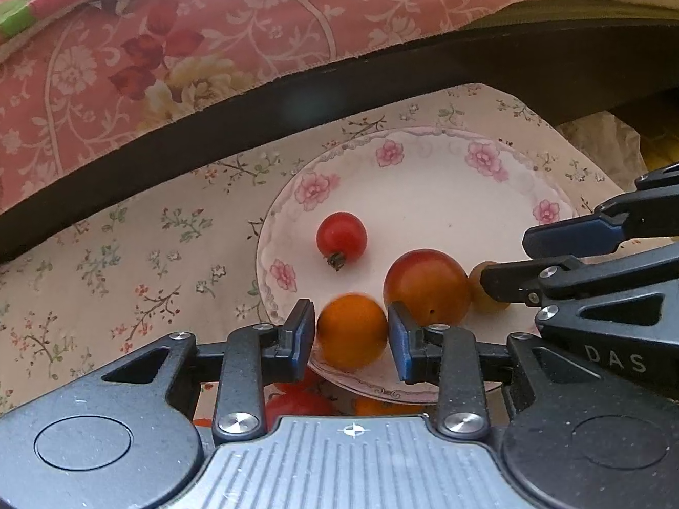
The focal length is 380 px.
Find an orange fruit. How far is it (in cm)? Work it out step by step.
Position in the image: (352, 321)
Edges: (352, 293), (352, 371)
Span in pixels = 371 - 293 = 78 px
Real span ≈ 3.1 cm
Distance = focal length * real span / span in pixels = 380 * 3.1 / 78 = 15.1 cm
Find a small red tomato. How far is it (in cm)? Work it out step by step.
Position in the image: (342, 237)
Edges: (317, 231), (367, 241)
Span in pixels = sqrt((367 - 317)^2 + (241 - 231)^2) = 51 px
Real span ≈ 2.9 cm
Distance = focal length * real span / span in pixels = 380 * 2.9 / 51 = 21.6 cm
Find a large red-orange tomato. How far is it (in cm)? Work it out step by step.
Position in the image: (426, 288)
Edges: (392, 264), (468, 312)
Span in pixels = sqrt((468 - 392)^2 + (312 - 264)^2) = 90 px
Real span ≈ 4.4 cm
Distance = focal length * real span / span in pixels = 380 * 4.4 / 90 = 18.6 cm
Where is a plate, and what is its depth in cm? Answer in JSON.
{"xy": [390, 152], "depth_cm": 26.3}
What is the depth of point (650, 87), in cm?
50.2
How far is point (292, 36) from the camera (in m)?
0.274
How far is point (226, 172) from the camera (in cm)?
30.6
